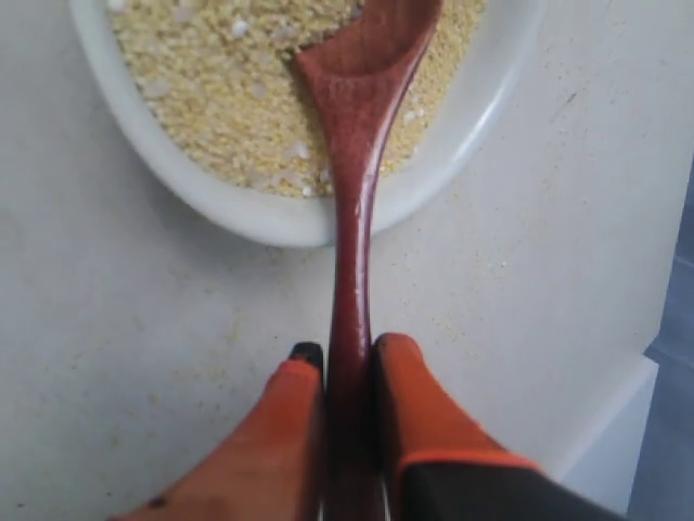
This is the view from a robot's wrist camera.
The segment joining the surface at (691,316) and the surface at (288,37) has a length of 32 inches.
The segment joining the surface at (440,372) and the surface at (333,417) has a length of 9 inches.
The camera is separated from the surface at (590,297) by 18 inches.
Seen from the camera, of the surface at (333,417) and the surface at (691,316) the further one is the surface at (691,316).
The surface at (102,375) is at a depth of 7 inches.
